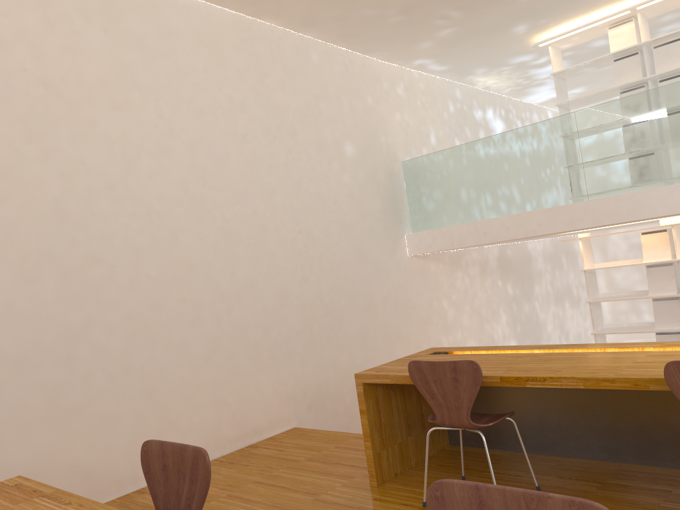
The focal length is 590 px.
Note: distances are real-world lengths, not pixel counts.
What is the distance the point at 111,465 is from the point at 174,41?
115 inches

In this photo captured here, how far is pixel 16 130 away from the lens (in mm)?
3410

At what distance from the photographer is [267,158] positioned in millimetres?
4826

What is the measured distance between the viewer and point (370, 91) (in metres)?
5.96

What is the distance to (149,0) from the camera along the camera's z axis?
13.7 feet

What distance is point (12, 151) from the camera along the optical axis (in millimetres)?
3380

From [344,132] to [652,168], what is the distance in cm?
264

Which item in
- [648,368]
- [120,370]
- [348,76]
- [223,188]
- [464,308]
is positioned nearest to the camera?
[648,368]

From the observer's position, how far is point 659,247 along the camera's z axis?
5663 mm

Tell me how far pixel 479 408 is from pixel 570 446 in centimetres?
55

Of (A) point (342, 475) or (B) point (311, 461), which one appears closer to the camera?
(A) point (342, 475)

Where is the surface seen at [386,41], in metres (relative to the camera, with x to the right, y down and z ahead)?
(0.46, -2.07, 5.72)

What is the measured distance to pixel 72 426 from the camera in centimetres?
343

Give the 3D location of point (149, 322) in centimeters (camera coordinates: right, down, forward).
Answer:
(-125, 44, 387)

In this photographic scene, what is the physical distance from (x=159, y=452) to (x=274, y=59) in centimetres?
389

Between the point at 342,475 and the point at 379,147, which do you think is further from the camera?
the point at 379,147

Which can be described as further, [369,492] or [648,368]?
[369,492]

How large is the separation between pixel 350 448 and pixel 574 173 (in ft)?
9.75

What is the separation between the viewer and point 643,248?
18.9 ft

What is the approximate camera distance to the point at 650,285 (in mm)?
5737

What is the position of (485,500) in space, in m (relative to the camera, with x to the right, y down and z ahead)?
(0.29, 0.48, 1.16)

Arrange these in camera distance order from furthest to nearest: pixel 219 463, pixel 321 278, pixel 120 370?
pixel 321 278 → pixel 219 463 → pixel 120 370

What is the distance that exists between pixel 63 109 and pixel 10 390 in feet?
5.56
